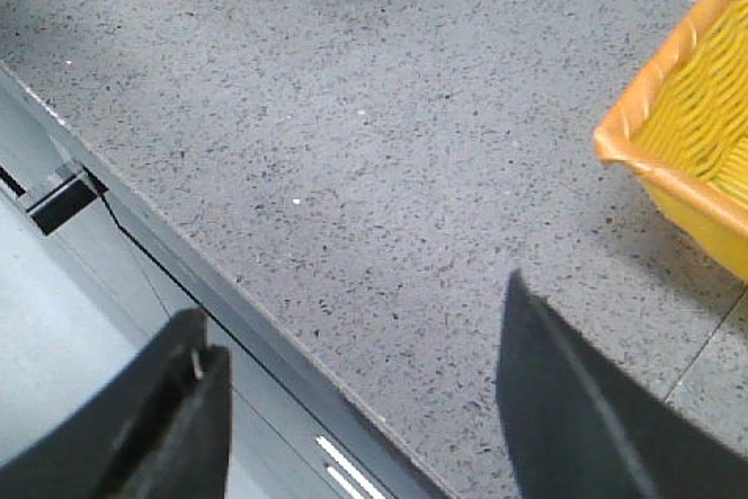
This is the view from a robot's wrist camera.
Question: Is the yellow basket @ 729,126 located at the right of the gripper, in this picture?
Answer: Yes

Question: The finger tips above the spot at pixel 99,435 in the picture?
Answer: Yes

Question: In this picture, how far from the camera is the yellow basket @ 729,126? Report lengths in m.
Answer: ~0.355 m

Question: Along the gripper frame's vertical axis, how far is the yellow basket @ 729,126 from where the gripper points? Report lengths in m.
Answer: Down: 0.044 m

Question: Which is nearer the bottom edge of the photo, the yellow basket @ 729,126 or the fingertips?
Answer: The fingertips

